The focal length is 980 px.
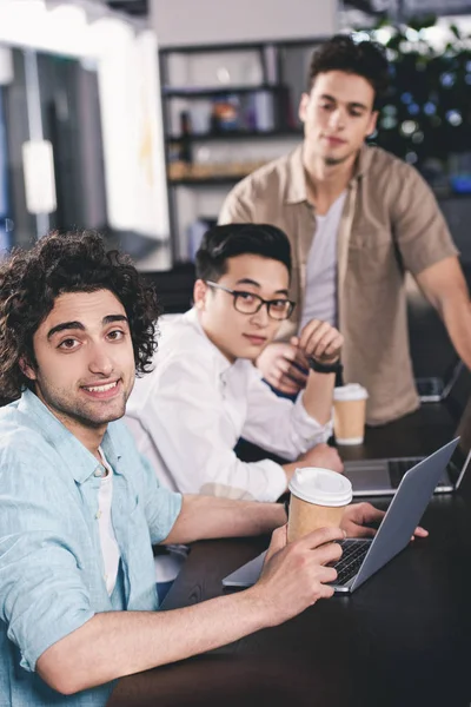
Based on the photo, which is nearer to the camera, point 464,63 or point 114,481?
point 114,481

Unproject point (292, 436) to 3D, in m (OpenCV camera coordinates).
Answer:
(0.14, 0.20, 2.37)

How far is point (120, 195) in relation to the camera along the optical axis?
13.2m

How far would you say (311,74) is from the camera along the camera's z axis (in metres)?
2.85

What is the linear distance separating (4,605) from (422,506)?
2.45ft

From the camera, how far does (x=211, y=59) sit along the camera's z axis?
23.3ft

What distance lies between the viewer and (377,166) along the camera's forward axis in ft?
9.48

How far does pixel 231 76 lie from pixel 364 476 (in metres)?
5.44

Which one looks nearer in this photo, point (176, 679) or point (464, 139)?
point (176, 679)

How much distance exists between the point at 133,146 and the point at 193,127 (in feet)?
18.5

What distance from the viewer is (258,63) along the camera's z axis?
7004 millimetres

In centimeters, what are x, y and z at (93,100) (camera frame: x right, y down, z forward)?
(-186, -331, 1284)

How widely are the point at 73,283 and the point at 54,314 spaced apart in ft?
0.22

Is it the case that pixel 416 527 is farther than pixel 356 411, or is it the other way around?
pixel 356 411

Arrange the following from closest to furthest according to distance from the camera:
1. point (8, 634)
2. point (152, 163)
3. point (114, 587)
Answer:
point (8, 634)
point (114, 587)
point (152, 163)

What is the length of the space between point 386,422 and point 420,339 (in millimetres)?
2287

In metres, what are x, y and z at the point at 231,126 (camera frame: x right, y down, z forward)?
(-0.03, -1.61, 6.94)

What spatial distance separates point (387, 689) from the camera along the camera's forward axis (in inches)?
47.1

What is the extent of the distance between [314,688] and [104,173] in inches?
496

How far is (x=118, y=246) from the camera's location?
1.79 metres

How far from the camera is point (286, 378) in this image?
2570 mm

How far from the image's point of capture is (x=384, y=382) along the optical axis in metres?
2.83

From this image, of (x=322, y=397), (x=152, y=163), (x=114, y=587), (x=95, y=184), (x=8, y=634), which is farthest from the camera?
(x=95, y=184)
